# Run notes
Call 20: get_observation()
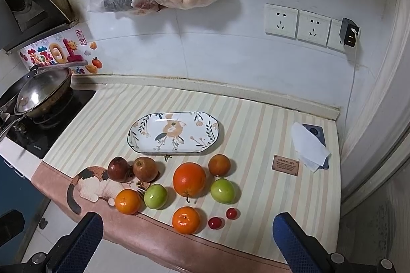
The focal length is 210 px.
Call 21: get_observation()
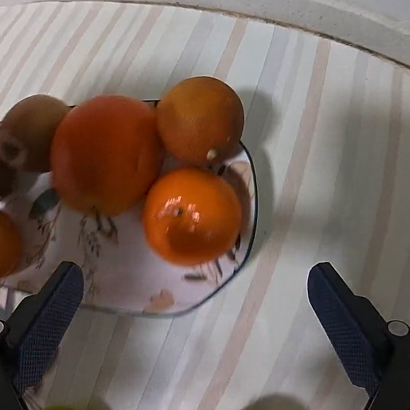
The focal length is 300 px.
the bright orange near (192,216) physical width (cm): 5.9
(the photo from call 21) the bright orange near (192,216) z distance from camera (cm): 16.7
